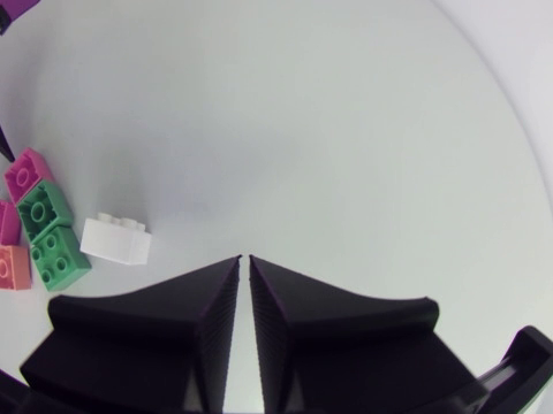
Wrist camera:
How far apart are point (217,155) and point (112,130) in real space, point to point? The distance of point (217,155) from point (112,130) is about 80 mm.
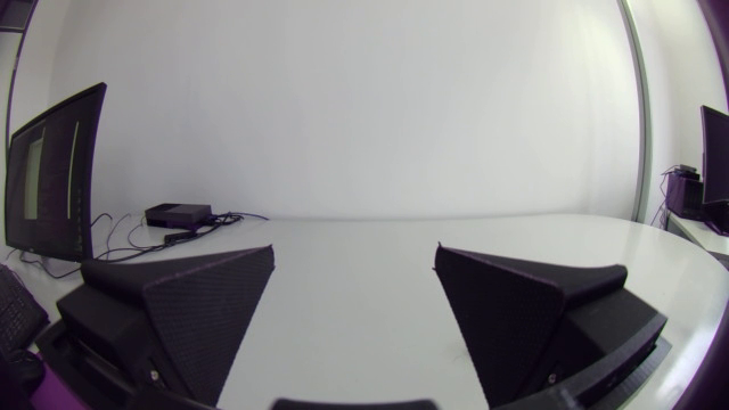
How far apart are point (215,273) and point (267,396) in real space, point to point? The distance of point (215,273) from point (267,396) is about 237 mm.
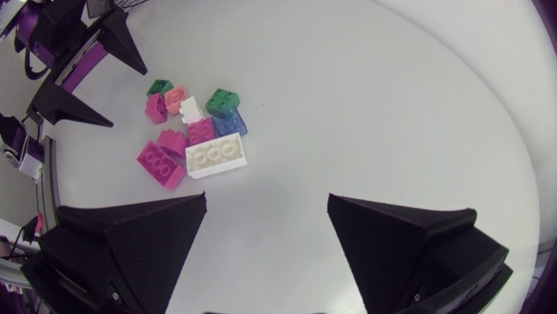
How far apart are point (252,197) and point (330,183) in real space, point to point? The distance of point (252,197) from point (330,183) is about 83 mm.
